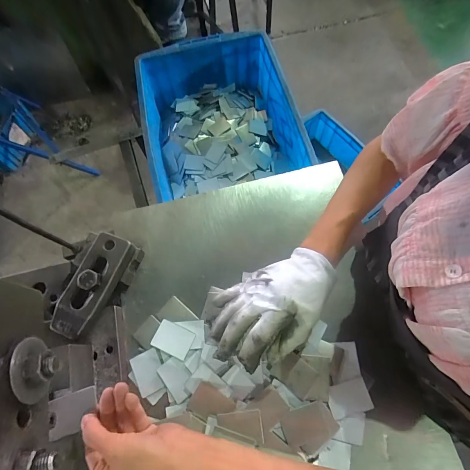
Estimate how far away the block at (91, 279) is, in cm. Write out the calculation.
Edges: (118, 237), (67, 339)
Real span ~ 14.4 cm
Span in the image = sqrt((118 - 67)**2 + (339 - 237)**2) = 114 px
Focal length ~ 310 px
Distance = focal length * real span / span in the image = 310 * 14.4 / 114 = 39.2 cm
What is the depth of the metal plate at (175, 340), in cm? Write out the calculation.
Edges: (156, 330), (190, 348)
Real span ~ 4.8 cm
Span in the image = sqrt((190 - 156)**2 + (348 - 330)**2) = 38 px
Distance = focal length * real span / span in the image = 310 * 4.8 / 38 = 39.2 cm
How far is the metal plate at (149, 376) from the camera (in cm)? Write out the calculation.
Edges: (139, 354), (154, 393)
Real span ~ 5.1 cm
Span in the image = sqrt((154 - 139)**2 + (393 - 354)**2) = 42 px
Distance = focal length * real span / span in the image = 310 * 5.1 / 42 = 37.6 cm
